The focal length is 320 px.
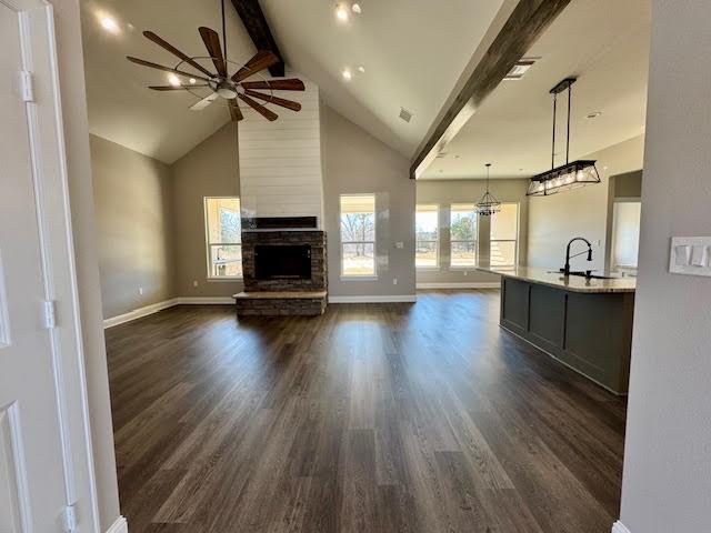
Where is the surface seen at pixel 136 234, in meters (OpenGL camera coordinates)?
(-4.00, 0.58, -5.82)

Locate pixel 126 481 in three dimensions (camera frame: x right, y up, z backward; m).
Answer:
(-1.26, -1.18, -1.76)

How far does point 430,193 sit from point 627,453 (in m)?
7.62

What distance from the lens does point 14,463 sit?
101 cm

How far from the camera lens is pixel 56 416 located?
1.12 metres

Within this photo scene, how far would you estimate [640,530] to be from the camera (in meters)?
1.24

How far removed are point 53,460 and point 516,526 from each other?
188cm

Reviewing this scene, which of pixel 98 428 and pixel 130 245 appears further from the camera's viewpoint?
pixel 130 245

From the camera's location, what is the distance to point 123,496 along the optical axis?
5.39 feet

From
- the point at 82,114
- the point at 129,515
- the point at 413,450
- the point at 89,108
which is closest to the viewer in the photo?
the point at 82,114

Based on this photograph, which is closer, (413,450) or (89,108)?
(413,450)

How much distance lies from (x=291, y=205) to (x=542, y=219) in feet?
19.5

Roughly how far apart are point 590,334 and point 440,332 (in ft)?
6.07

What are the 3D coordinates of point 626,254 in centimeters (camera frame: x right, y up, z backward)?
(477, 21, -564)

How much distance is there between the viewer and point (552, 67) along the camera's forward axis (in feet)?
9.02

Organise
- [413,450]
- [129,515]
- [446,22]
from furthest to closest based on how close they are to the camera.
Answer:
[446,22] → [413,450] → [129,515]

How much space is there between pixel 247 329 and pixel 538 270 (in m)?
4.36

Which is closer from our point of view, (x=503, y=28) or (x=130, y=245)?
(x=503, y=28)

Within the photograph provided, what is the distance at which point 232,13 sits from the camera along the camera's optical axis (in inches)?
169

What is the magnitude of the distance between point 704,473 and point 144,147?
7524 mm

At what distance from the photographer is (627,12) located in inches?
82.0

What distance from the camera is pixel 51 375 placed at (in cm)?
110

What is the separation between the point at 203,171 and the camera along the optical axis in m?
6.84
